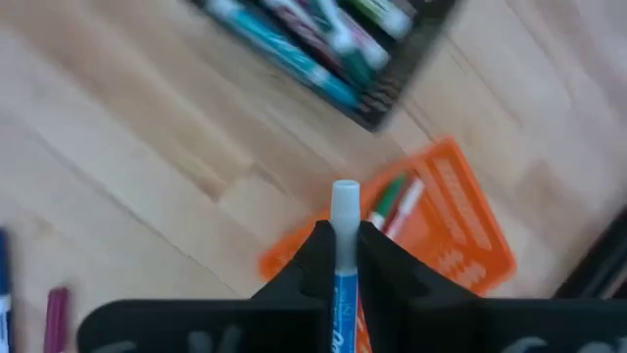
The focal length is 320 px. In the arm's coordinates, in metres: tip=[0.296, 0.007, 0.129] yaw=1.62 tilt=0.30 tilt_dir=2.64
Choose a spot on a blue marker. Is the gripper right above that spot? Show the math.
Blue marker: at (342, 230)
Where the gripper would land: (297, 182)
Offset right in the picture ≈ -0.003 m
Offset up in the picture ≈ 0.003 m
Picture right, in the arm's axes = (cos(yaw), sin(yaw)) = (cos(1.62), sin(1.62)) = (-0.049, 0.999)
Picture up, in the arm's axes = (-sin(yaw), cos(yaw)) = (-0.999, -0.049)
Move = offset right * picture right + offset up * picture up = -0.003 * (-0.049, 0.999) + 0.003 * (-0.999, -0.049) = (-0.003, -0.003) m
Target = tip + move = (0.296, 0.007) + (-0.003, -0.003) = (0.293, 0.004) m
Distance to move = sqrt((-0.003)^2 + (-0.003)^2) = 0.004 m
Lined up (within 0.02 m)? 0.004 < 0.02, so yes
